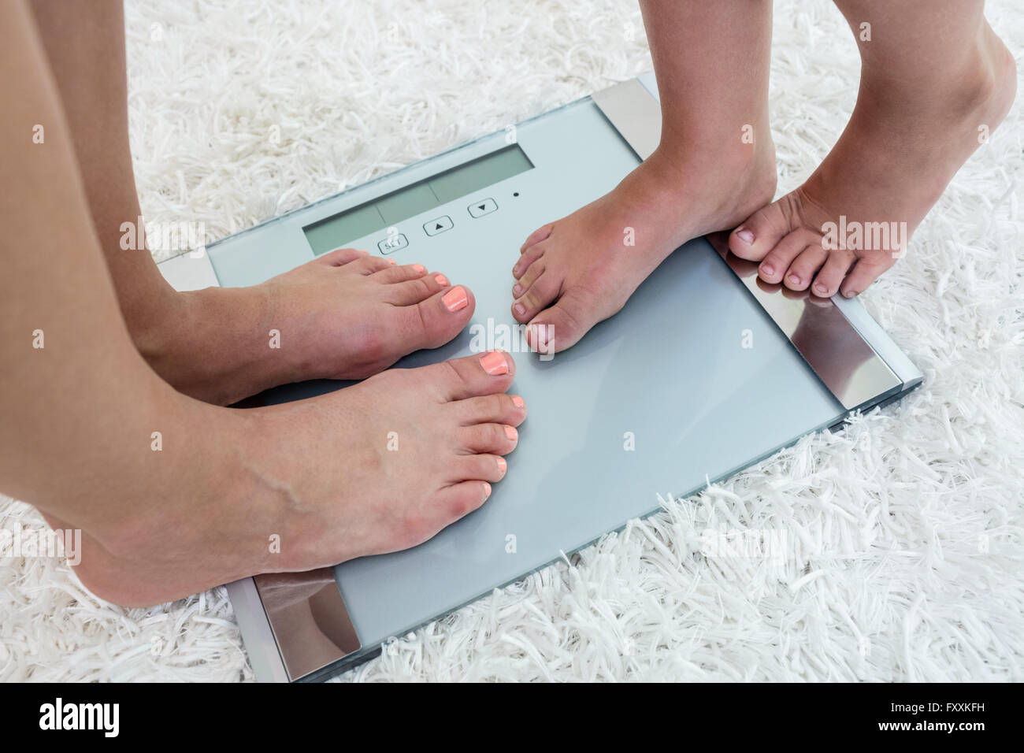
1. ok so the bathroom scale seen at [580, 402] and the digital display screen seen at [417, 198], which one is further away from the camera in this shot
the digital display screen
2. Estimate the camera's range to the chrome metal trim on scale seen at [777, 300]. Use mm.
613 mm
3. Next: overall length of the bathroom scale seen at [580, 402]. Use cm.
35.9 cm
